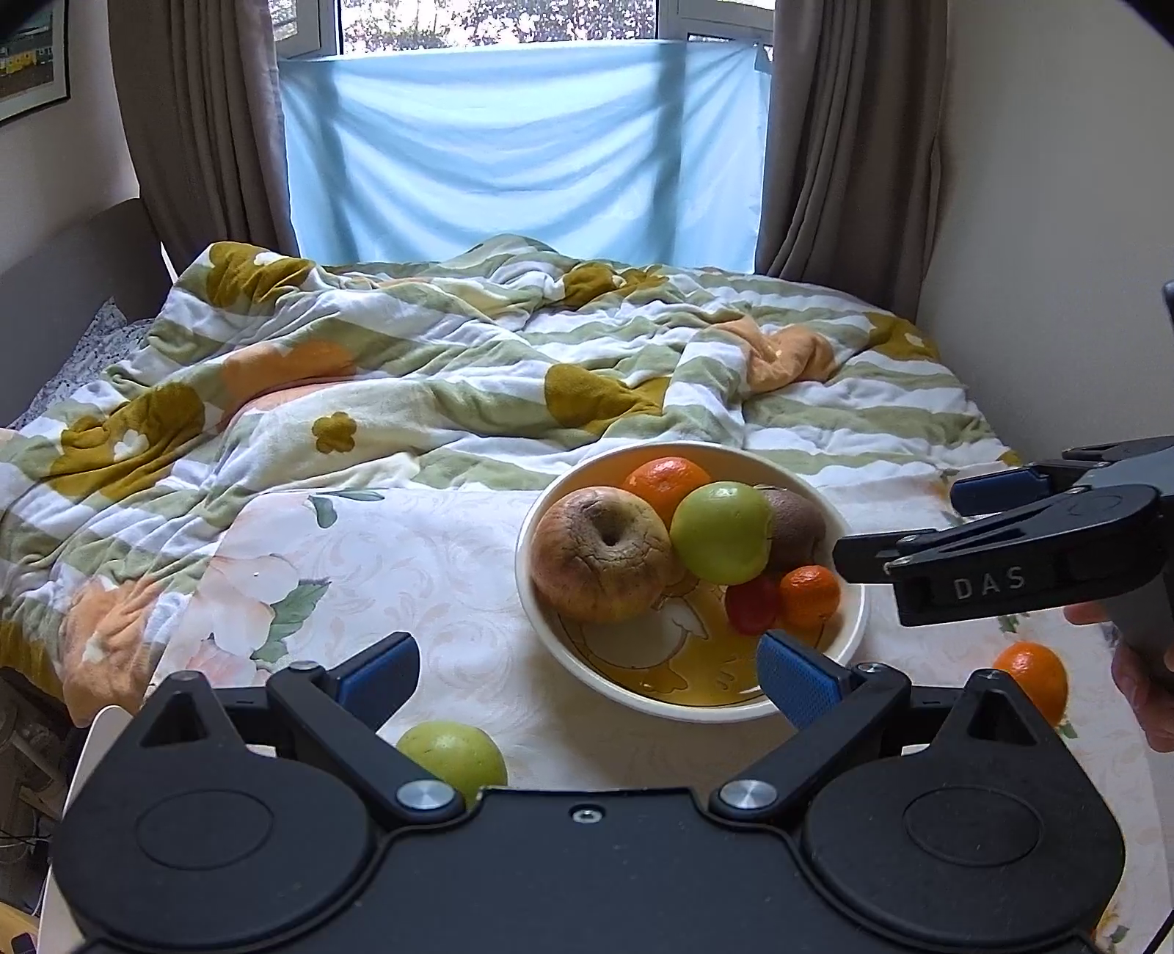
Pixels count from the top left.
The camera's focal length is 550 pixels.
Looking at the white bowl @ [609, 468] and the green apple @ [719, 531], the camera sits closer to the green apple.
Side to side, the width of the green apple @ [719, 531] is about 5.0 cm.
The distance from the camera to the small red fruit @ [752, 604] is 27.2 cm.
